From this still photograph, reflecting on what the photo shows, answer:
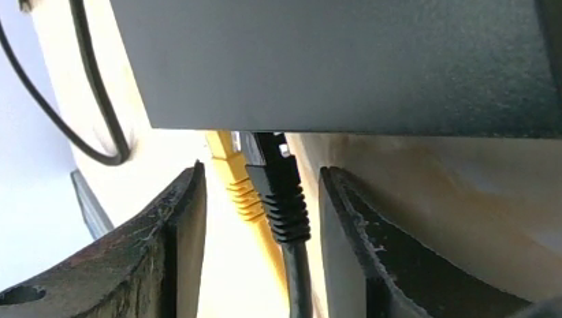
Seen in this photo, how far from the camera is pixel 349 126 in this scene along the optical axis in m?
0.088

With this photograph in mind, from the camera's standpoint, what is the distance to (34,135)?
2.384 ft

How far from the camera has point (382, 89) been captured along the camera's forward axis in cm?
7.7

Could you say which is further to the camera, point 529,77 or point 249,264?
point 249,264

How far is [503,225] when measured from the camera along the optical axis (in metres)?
0.104

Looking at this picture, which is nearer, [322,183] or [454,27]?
[454,27]

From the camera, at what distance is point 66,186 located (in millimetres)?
774

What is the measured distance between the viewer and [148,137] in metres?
0.322

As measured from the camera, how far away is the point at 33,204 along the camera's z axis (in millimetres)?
760

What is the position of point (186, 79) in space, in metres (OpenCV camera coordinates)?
(-0.024, -0.020, 0.146)

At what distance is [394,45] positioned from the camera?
7.1 centimetres

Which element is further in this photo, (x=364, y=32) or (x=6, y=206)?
(x=6, y=206)

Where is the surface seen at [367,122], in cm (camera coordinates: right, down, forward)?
(1.2, -0.5, 8.4)

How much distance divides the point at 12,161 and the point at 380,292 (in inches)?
28.89

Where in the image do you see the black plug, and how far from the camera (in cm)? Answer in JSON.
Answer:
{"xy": [279, 187], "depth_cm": 14.8}

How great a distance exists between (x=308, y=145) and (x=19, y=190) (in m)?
0.676

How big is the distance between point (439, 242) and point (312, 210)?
0.054 m

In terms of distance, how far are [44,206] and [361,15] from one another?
2.513 ft
